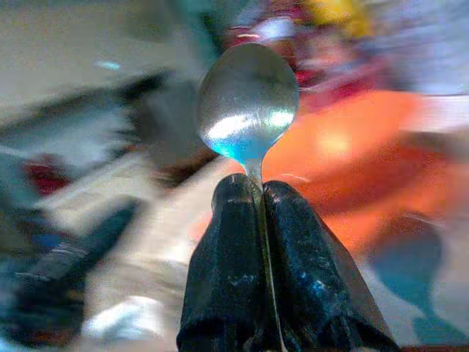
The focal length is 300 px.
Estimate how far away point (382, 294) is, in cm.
19.7
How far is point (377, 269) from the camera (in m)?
0.208
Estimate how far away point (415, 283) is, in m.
0.193
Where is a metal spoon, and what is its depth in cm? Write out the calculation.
Pixel: (248, 99)
Edges: (224, 154), (270, 49)
Size in the image = √((270 − 224)² + (154 − 49)²) = 115 px
Real size ≈ 4.9 cm
Distance = focal length × real size / size in the image = 300 × 4.9 / 115 = 12.8 cm
